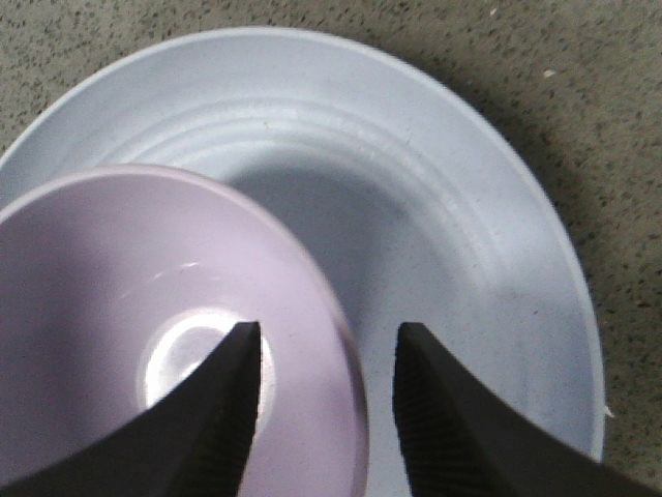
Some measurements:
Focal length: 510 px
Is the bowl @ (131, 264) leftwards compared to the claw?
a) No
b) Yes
b
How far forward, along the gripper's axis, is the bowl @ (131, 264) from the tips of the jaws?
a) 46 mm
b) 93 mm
a
